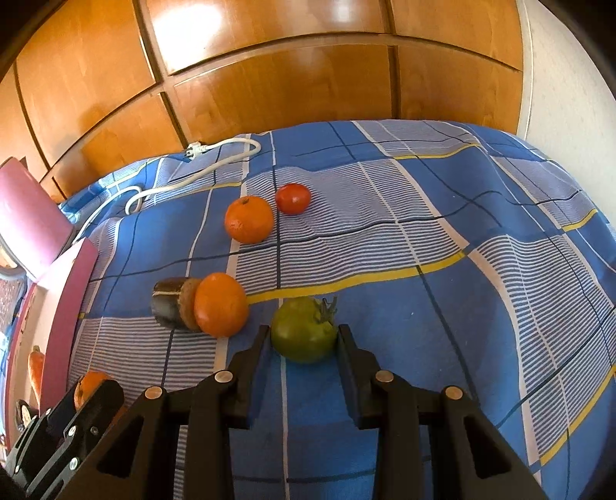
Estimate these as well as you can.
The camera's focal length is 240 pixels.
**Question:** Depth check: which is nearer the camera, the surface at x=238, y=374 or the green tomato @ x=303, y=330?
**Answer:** surface at x=238, y=374

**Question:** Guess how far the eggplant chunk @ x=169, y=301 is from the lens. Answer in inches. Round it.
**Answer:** 5

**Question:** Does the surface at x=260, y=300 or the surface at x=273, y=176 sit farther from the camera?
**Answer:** surface at x=273, y=176

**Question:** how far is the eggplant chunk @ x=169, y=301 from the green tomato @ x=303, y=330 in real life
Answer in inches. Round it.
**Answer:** 3

